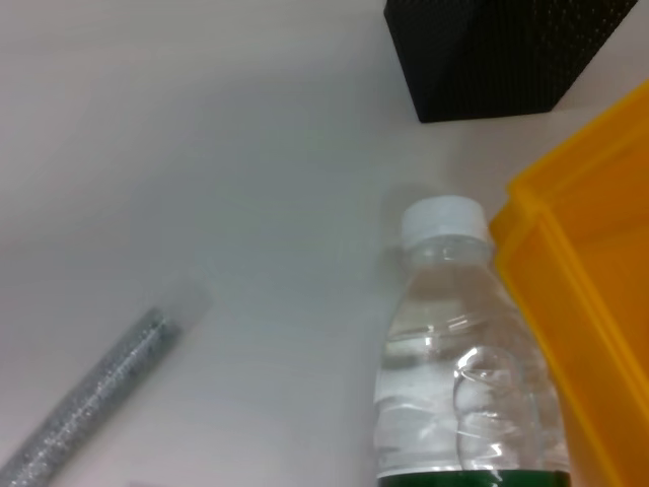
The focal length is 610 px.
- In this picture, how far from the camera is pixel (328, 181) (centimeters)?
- 27.1 cm
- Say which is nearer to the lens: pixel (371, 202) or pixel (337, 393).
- pixel (337, 393)
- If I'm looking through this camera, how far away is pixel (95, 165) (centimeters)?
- 25.5 cm
